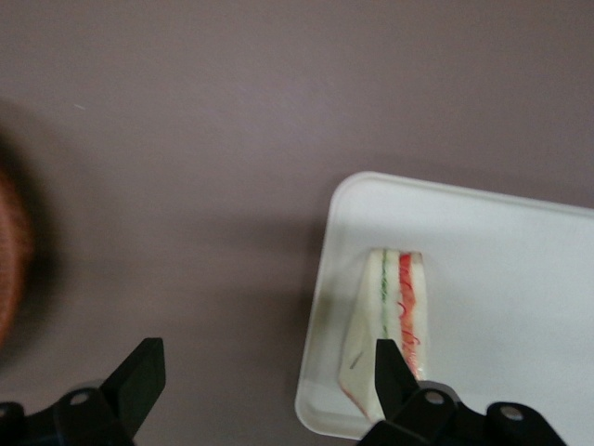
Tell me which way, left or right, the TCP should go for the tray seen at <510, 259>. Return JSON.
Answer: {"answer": "right"}
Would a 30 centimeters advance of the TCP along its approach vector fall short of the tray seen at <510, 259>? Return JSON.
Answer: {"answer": false}
